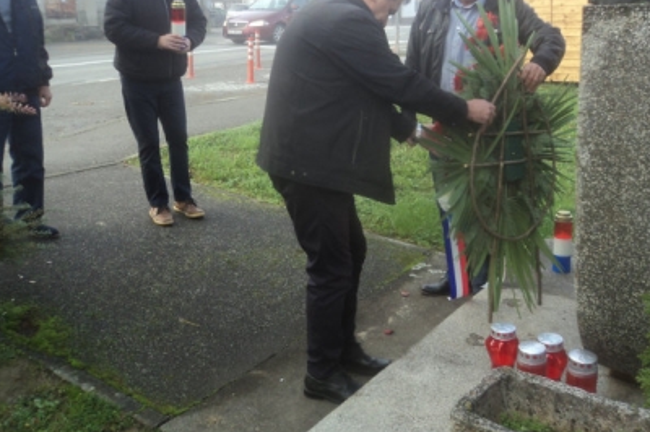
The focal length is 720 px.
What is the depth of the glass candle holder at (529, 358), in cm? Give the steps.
Edges: (532, 340), (532, 373)
True span ≈ 11.6 cm
Span in the image = 373 - 340 = 33 px
Distance from the camera = focal length * true span / span in the image = 720 * 11.6 / 33 = 253.1 cm
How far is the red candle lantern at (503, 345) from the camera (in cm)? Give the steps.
Edges: (500, 322), (500, 367)
True span ≈ 16.8 cm
Span in the image = 367 - 322 = 45 px
Distance from the camera = focal length * true span / span in the image = 720 * 16.8 / 45 = 268.8 cm
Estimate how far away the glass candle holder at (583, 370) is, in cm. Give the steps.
Edges: (582, 348), (582, 389)
True span ≈ 14.1 cm
Span in the image = 389 - 348 = 41 px
Distance from the camera = focal length * true span / span in the image = 720 * 14.1 / 41 = 247.6 cm
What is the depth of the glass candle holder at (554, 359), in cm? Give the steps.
Edges: (548, 332), (559, 381)
True span ≈ 18.1 cm
Span in the image = sqrt((559 - 548)^2 + (381 - 332)^2) = 50 px
Distance from the camera = focal length * true span / span in the image = 720 * 18.1 / 50 = 260.6 cm
